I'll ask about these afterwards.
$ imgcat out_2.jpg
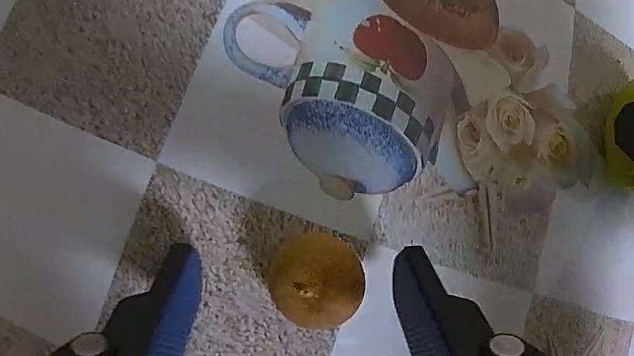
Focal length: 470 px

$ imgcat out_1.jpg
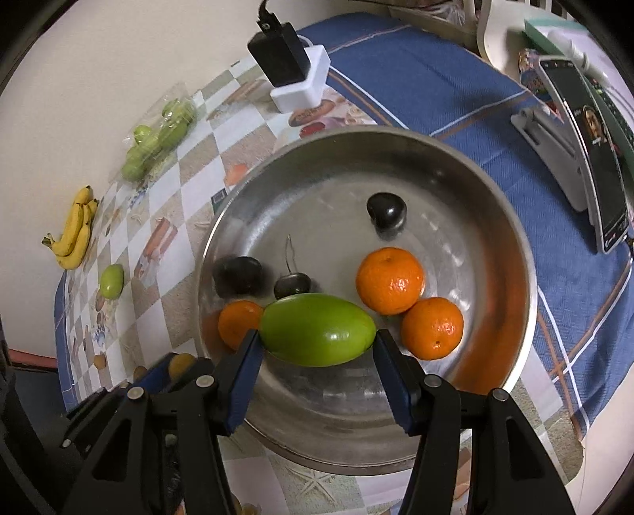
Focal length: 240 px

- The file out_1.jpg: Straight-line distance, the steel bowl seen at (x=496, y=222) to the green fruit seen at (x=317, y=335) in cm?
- 12.6 centimeters
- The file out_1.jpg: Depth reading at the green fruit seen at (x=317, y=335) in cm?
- 10.2 centimeters
